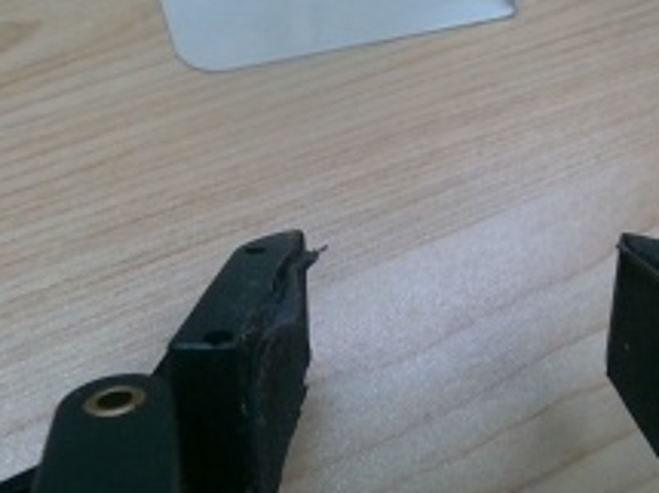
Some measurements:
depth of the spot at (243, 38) Depth: 16.2 cm.
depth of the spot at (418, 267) Depth: 12.8 cm.
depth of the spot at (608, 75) Depth: 15.9 cm.
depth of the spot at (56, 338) Depth: 11.9 cm.
